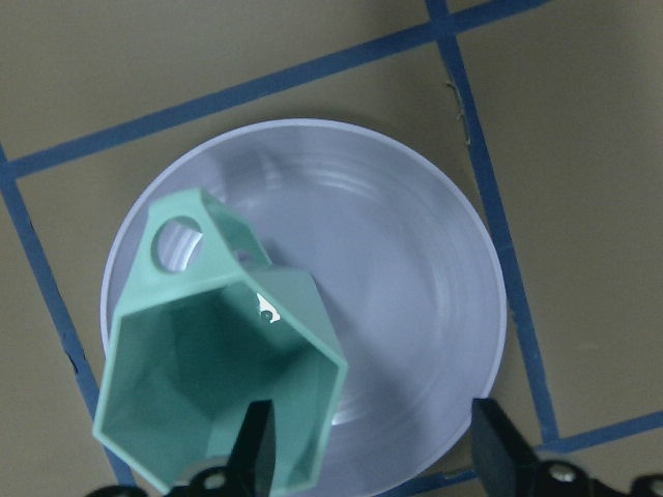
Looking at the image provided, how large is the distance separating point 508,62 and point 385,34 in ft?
0.208

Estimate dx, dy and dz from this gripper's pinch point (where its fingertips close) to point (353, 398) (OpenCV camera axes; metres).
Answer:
(-0.002, 0.024, 0.106)

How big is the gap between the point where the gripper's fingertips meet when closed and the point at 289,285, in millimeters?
61

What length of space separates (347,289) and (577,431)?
155 mm

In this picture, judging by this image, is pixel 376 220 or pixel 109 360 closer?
pixel 109 360

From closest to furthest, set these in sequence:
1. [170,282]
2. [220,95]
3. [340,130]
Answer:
[170,282] < [340,130] < [220,95]

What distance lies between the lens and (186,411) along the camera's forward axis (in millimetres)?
202

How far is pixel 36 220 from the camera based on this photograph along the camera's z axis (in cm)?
25.7

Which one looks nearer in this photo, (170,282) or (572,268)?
(170,282)

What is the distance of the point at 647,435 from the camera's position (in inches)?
10.71

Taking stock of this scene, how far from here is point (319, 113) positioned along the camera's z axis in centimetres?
24.7

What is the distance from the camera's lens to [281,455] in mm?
181

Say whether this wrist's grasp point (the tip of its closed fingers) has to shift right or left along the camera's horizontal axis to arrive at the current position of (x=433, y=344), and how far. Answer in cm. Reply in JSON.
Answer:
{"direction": "right", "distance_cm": 4.1}

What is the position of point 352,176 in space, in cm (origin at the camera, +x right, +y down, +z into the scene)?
(0.9, -3.8, 24.5)

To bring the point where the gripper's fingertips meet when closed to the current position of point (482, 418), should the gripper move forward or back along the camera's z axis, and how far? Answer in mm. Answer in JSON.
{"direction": "back", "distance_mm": 19}

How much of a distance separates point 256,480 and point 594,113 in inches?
9.31

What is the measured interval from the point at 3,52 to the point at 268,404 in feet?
0.758

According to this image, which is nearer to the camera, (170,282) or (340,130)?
(170,282)

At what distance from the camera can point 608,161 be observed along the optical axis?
250 millimetres

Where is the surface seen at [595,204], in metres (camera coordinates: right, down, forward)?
(0.137, -0.024, 0.253)

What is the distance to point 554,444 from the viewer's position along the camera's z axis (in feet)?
0.896

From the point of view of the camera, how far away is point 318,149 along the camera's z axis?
23.6 cm

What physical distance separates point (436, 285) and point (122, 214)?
171 millimetres

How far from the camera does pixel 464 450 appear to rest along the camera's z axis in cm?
27.4

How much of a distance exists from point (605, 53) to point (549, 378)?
0.174 meters

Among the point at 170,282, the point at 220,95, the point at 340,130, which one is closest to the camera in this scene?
the point at 170,282

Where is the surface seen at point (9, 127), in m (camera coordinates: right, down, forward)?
(-0.169, -0.064, 0.250)
